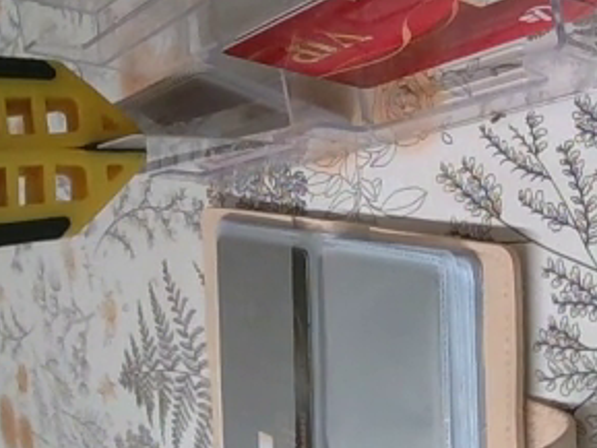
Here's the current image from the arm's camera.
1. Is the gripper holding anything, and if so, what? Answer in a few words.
Nothing that can be seen
2. How far does the spot at (265, 352) sit from the spot at (552, 349)?
121mm
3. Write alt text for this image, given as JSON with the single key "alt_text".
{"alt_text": "A yellow gripper beside a clear plastic holder with a red VIP card, above an open beige card wallet on a plant-patterned surface."}
4. Depth of the card holder at (379, 382) from the viewer?
253mm
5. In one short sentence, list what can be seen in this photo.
A yellow and black gripper, a clear plastic holder, a red card with gold lettering, and an open beige wallet with clear sleeves lie over a botanical-print surface.
6. distance camera the spot at (265, 352)
301mm
